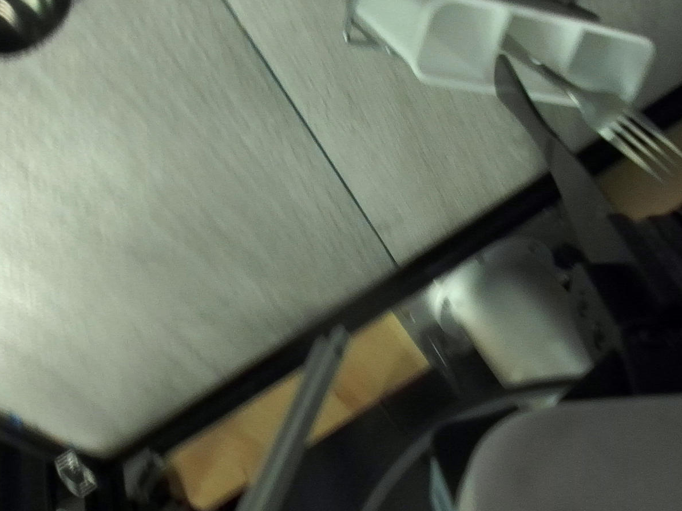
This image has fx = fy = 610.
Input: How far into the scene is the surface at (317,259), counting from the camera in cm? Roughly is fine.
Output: 50 cm
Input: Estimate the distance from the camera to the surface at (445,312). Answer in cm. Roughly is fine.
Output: 58 cm
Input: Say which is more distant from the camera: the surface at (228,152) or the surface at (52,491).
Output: the surface at (52,491)
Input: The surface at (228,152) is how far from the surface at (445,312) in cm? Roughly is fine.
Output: 27 cm
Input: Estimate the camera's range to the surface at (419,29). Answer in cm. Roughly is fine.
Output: 29 cm
